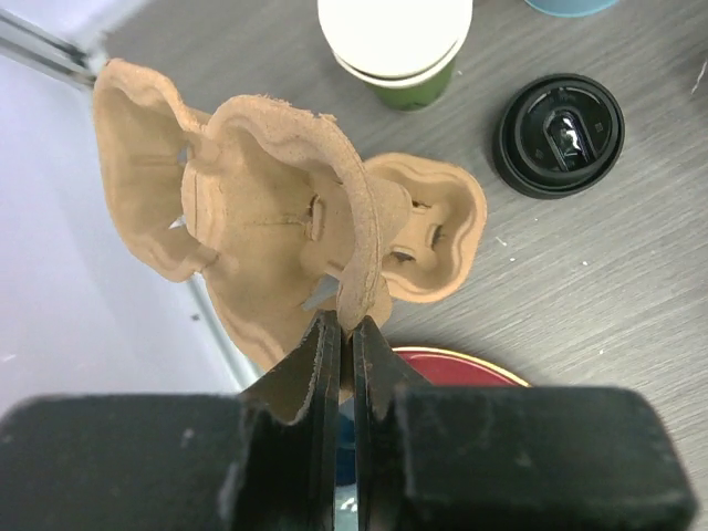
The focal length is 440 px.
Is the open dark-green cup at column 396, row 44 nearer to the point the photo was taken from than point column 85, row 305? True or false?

true

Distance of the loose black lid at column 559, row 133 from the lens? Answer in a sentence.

From the lens, the loose black lid at column 559, row 133 is about 307mm away.

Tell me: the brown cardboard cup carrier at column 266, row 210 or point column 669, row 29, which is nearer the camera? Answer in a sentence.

Between the brown cardboard cup carrier at column 266, row 210 and point column 669, row 29, the lens is nearest to the brown cardboard cup carrier at column 266, row 210.

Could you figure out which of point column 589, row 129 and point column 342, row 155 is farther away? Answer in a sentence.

Of point column 589, row 129 and point column 342, row 155, the one sitting further away is point column 589, row 129.

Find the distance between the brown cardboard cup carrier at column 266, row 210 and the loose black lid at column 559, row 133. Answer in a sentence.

In the real scene, the brown cardboard cup carrier at column 266, row 210 and the loose black lid at column 559, row 133 are separated by 229mm, point to point.

